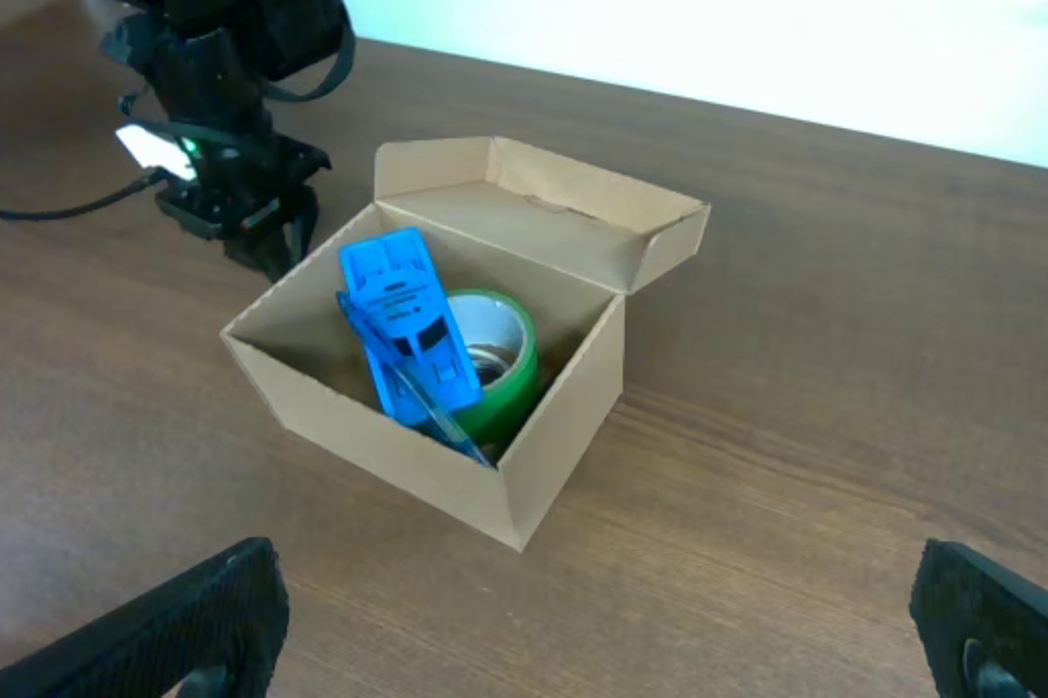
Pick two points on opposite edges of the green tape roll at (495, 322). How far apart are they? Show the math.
Actual size ~ 9.6 cm
Opposite edges: (491, 292), (499, 442)
Size in the image = sqrt((499 - 491)**2 + (442 - 292)**2) = 150 px
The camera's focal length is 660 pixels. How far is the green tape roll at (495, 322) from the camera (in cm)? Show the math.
Distance = focal length * actual size / size in the image = 660 * 9.6 / 150 = 42.2 cm
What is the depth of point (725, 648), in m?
0.358
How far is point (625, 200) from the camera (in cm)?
52.1
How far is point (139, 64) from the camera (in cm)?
38.0
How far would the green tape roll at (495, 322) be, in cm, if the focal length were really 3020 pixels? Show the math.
Distance = focal length * actual size / size in the image = 3020 * 9.6 / 150 = 193.3 cm
